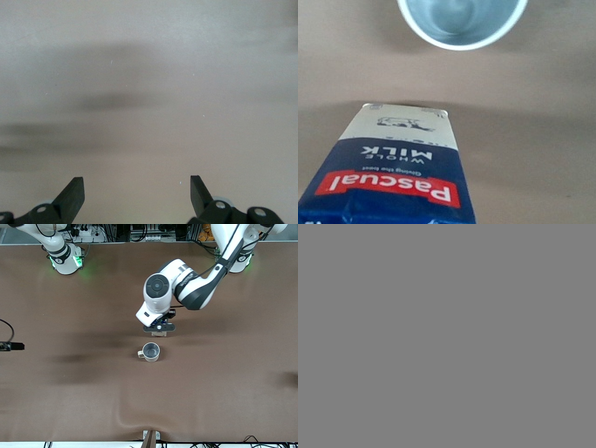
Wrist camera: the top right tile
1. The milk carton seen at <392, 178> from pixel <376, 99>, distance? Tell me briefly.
Estimated: 20.6 cm.
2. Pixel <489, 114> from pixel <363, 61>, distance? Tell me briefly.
Estimated: 13.4 cm.
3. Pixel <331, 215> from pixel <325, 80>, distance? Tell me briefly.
Estimated: 24.0 cm.
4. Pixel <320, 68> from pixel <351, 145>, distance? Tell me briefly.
Estimated: 18.0 cm.
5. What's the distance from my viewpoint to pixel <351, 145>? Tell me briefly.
About 16.9 cm.
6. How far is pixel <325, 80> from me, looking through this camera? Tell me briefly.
It's 32.5 cm away.
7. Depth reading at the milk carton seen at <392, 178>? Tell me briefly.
Around 13.7 cm.
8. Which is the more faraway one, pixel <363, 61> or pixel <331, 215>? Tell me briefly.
Pixel <363, 61>.
